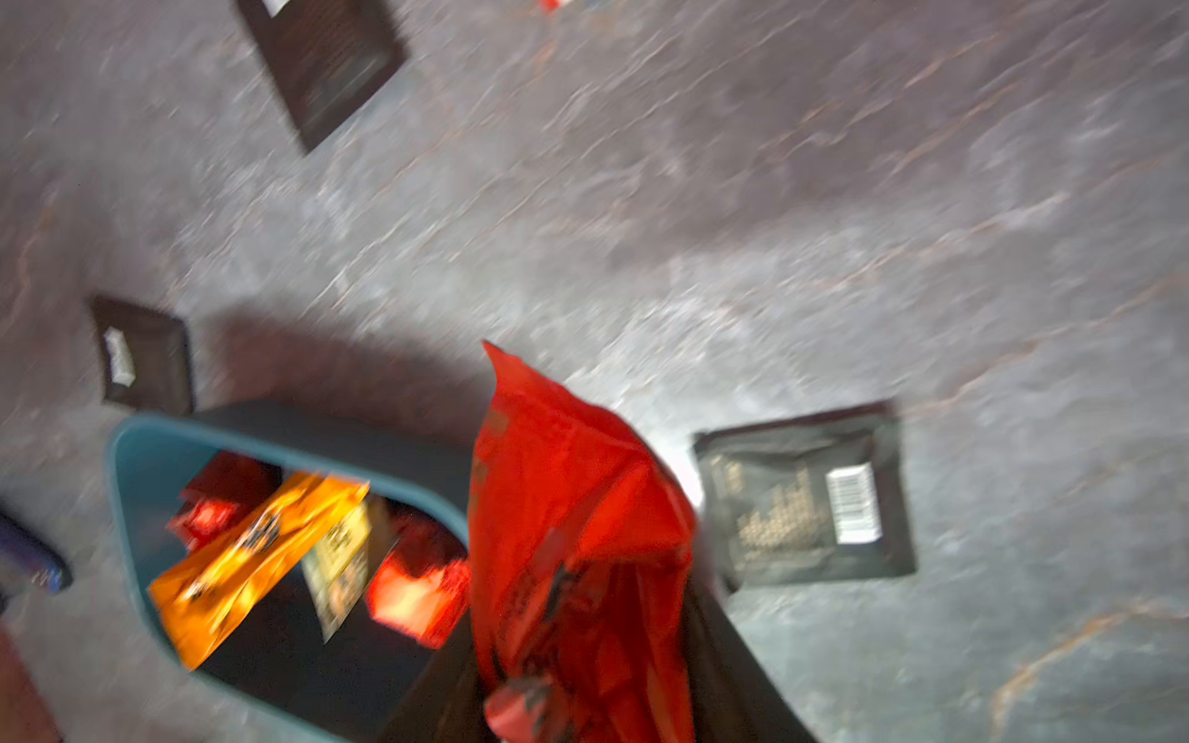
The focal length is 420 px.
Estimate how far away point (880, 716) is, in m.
0.217
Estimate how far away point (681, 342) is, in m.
0.202
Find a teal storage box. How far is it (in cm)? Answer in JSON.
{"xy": [336, 685], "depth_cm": 26.3}
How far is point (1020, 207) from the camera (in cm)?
15.7
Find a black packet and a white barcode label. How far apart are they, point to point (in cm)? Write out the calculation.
Black packet: pixel (807, 514), depth: about 20.0 cm
White barcode label: pixel (848, 481), depth: about 19.3 cm
Difference across the image: about 2.3 cm
Depth difference = 20.0 - 19.3 = 0.7 cm
Total distance = sqrt(difference across the image^2 + depth difference^2) = sqrt(2.3^2 + 0.7^2) = 2.4 cm
